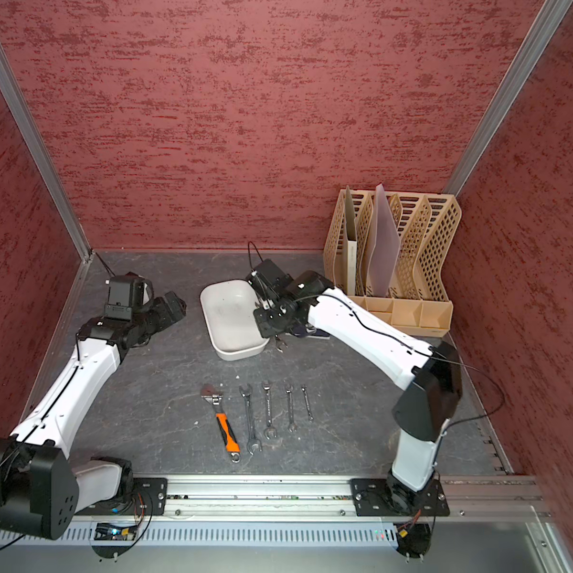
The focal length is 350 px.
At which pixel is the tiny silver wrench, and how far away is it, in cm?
(309, 414), 87.5 cm
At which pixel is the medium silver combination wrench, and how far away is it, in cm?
(270, 432), 84.2 cm
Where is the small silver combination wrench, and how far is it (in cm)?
(290, 401), 89.4 cm
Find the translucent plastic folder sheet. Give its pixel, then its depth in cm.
(384, 257), 102.1 cm
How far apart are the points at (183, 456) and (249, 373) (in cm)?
26.3
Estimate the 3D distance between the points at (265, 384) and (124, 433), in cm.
37.2
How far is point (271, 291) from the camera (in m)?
0.635
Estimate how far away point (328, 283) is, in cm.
58.9
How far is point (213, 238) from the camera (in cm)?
123.1
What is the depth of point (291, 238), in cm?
122.8
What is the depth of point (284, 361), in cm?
96.8
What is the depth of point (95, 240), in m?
1.241
